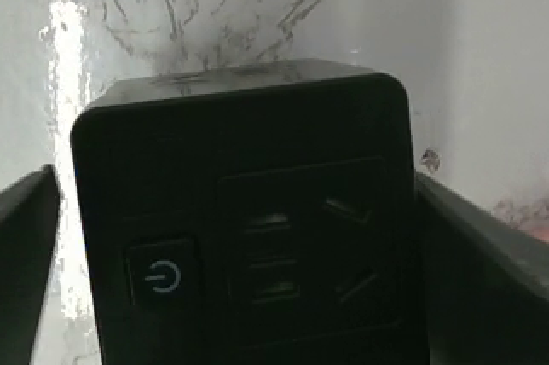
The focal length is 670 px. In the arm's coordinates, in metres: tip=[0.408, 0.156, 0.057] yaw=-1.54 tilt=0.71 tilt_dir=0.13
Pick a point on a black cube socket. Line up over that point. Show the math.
Black cube socket: pixel (248, 265)
Spot straight below the gripper: (227, 188)
Gap right in the picture ≈ 0.007 m
Gap up in the picture ≈ -0.003 m
Picture right, in the arm's axes = (cos(yaw), sin(yaw)) = (cos(-1.54), sin(-1.54)) = (0.031, -1.000)
Picture up, in the arm's axes = (-sin(yaw), cos(yaw)) = (1.000, 0.031)
Move = gap right * picture right + gap up * picture up = 0.007 * (0.031, -1.000) + (-0.003) * (1.000, 0.031) = (-0.003, -0.007) m
Target = tip + move = (0.408, 0.156) + (-0.003, -0.007) = (0.405, 0.149) m
Distance to move = sqrt((-0.003)^2 + (-0.007)^2) = 0.008 m
Lined up before moving (within 0.02 m)? 0.008 < 0.02, so yes
